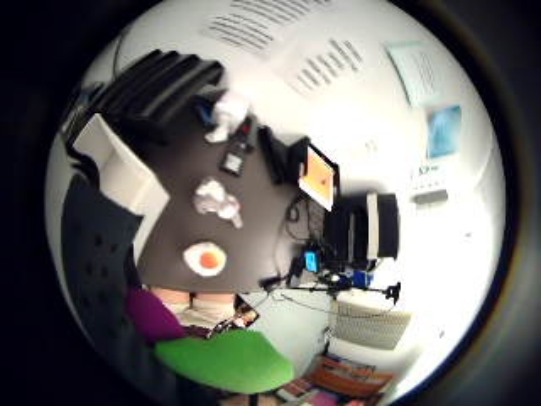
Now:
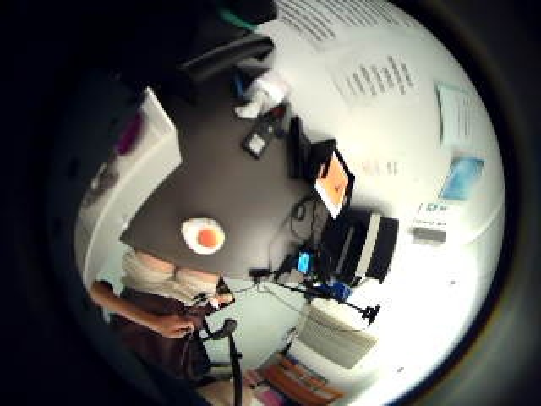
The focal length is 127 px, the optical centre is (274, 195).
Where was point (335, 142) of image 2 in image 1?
[308, 139]
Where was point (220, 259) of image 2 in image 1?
[228, 277]
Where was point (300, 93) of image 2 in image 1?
[260, 104]
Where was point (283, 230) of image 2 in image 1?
[282, 236]
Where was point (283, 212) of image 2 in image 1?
[277, 218]
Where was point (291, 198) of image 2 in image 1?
[281, 203]
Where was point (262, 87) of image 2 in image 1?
[222, 109]
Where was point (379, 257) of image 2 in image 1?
[386, 235]
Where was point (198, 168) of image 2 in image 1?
[186, 199]
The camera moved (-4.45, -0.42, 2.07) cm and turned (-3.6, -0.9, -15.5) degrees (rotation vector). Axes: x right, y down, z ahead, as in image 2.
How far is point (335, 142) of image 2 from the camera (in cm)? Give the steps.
In image 1: (308, 139)
Lens distortion: too large to triangulate
Estimated depth ≈ 56.2 cm
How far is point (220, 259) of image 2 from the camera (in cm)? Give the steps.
In image 1: (228, 277)
Lens distortion: too large to triangulate
Estimated depth ≈ 39.7 cm
